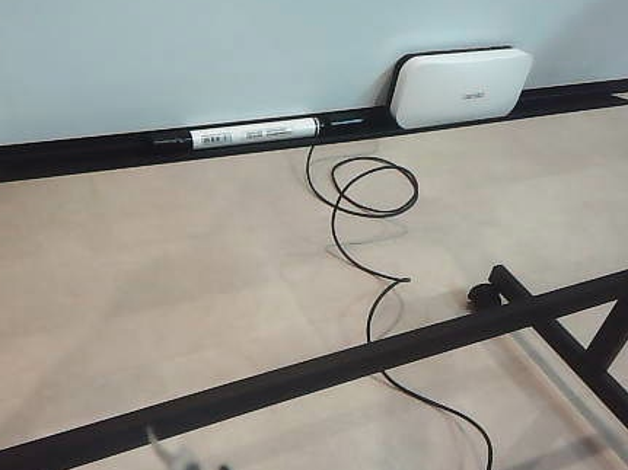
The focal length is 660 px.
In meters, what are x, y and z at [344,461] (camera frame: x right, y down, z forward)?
(0.049, 0.368, 1.085)

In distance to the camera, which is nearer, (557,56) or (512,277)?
(557,56)

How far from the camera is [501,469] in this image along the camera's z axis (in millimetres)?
1125

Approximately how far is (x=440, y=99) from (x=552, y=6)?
0.14 m

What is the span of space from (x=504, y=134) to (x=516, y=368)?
3.074 feet

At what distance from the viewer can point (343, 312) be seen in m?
1.34

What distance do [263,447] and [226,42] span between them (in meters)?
0.78

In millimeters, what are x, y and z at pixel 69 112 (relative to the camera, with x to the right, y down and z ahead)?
(-169, -85, 446)

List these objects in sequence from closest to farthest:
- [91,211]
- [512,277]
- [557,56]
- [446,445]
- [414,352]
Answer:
[557,56]
[414,352]
[446,445]
[512,277]
[91,211]

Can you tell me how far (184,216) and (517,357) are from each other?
0.77 meters

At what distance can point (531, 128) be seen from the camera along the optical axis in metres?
2.08

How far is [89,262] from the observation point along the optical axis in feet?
4.39

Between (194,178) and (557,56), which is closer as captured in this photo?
(557,56)

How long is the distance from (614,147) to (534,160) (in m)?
0.32

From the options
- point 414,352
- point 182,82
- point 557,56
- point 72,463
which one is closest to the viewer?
point 182,82

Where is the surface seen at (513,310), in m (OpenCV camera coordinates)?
(0.281, 0.107, 0.959)

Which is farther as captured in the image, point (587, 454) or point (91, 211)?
point (91, 211)

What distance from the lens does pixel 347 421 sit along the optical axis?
114.6cm

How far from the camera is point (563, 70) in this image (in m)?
0.65

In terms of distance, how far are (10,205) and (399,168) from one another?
3.212 feet

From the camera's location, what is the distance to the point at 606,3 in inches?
24.33

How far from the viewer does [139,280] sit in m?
1.32

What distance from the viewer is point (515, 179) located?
184.2 cm
